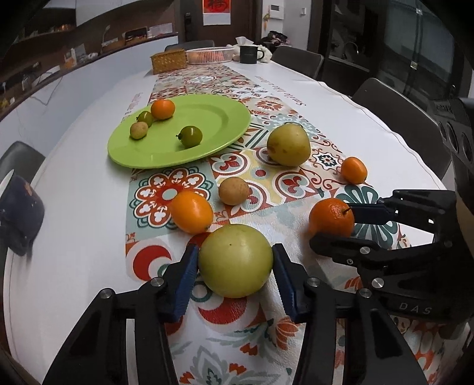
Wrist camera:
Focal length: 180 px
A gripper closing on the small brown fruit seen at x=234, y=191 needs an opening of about 1 inch.
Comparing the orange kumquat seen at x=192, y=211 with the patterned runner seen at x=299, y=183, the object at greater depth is the patterned runner.
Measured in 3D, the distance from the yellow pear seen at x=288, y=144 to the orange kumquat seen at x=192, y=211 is 4 inches.
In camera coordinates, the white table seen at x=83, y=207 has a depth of 7 inches.
